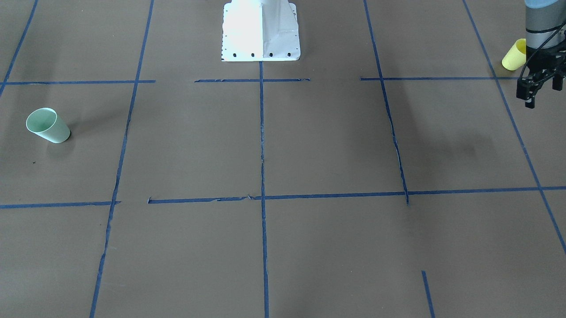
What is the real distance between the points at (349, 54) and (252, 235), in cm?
69.6
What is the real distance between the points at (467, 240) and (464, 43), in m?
0.732
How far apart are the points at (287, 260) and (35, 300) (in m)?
0.594
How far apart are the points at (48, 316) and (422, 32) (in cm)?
140.2
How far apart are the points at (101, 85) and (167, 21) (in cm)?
32.6
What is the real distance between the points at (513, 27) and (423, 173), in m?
0.761
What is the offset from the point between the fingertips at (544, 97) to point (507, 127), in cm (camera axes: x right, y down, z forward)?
-0.7, 6.8, 12.9
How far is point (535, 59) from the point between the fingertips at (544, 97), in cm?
14.7
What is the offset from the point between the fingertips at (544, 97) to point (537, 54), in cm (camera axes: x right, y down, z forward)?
-10.2, -8.3, -10.2
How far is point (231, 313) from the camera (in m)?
0.721
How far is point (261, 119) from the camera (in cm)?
93.8
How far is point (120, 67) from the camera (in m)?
1.002
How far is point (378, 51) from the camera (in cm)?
107.0
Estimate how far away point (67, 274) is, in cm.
73.7
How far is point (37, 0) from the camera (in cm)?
108.8
